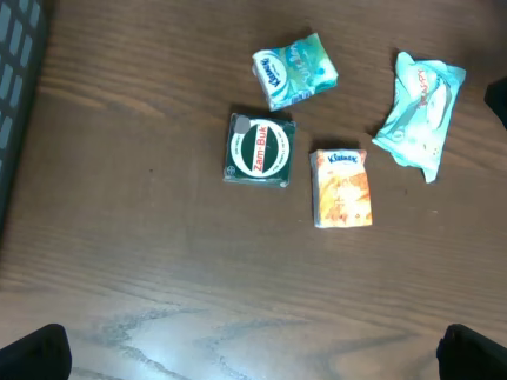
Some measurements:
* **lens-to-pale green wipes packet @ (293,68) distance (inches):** 14.1
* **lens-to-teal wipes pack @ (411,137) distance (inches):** 15.0
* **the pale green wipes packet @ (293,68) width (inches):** 2.7
